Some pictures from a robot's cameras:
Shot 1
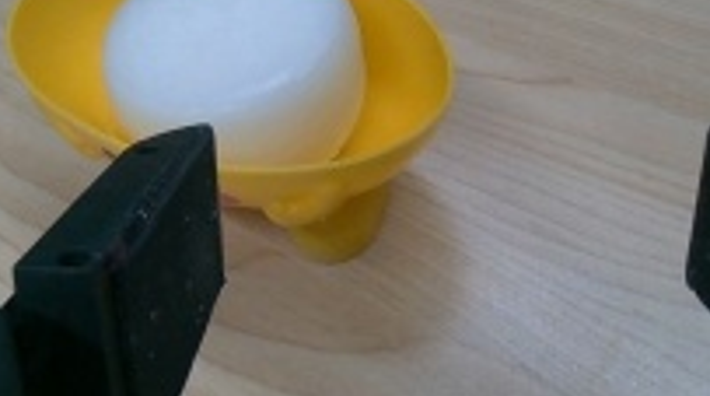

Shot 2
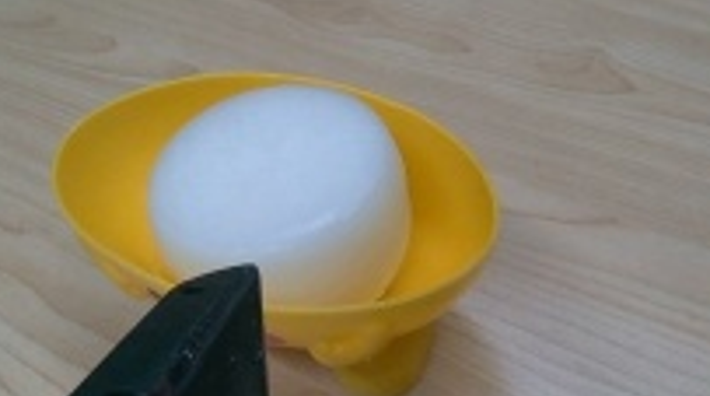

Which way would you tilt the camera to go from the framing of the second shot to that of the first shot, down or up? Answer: down
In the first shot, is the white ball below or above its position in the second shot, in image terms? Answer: above
